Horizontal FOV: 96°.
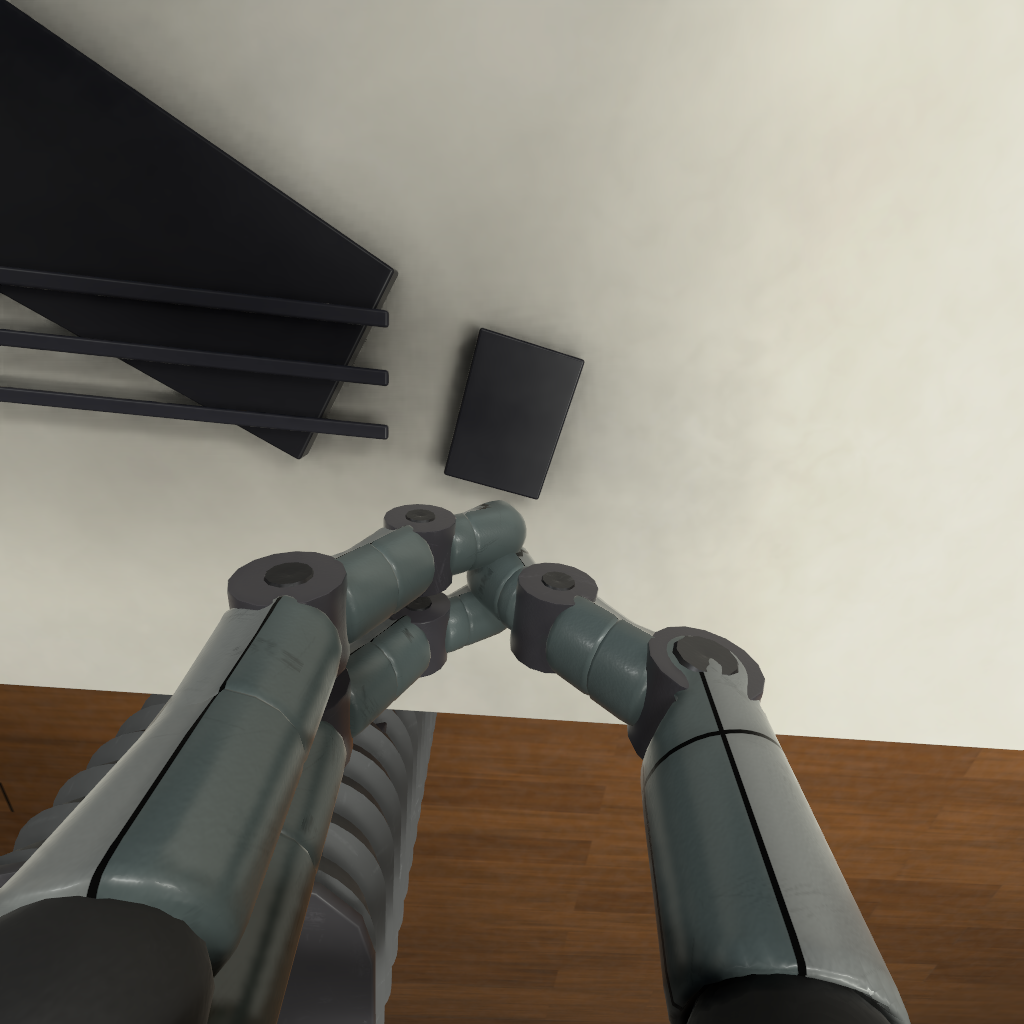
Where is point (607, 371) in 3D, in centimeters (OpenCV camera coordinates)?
(6.5, -9.6, 31.1)

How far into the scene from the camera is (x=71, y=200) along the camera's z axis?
255mm

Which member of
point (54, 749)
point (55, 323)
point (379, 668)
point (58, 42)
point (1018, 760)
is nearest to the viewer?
point (379, 668)

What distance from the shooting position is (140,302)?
0.275 m

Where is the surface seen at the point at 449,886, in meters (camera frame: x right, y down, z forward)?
(-0.234, 1.403, 1.713)

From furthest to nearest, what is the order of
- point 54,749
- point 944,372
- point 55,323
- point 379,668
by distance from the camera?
point 54,749 → point 944,372 → point 55,323 → point 379,668

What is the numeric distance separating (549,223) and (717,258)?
0.108 meters

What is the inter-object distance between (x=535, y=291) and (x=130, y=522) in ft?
1.123

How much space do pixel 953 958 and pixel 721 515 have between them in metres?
3.054

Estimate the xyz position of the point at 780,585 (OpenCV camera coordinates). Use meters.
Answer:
(0.222, 0.061, 0.378)

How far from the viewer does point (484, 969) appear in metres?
1.931

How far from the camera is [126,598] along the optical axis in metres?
0.371

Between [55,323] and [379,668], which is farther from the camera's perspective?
[55,323]

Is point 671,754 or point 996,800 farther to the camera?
point 996,800

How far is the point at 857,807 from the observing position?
1.591m

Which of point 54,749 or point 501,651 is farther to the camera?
point 54,749

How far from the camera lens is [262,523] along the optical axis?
13.71 inches

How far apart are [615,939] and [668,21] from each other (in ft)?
8.536

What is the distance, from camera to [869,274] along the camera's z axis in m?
0.292

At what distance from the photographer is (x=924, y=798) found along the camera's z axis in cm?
158.0

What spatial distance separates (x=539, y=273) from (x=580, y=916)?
2.323 meters

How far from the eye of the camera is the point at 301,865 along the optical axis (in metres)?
0.060

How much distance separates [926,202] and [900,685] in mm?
391
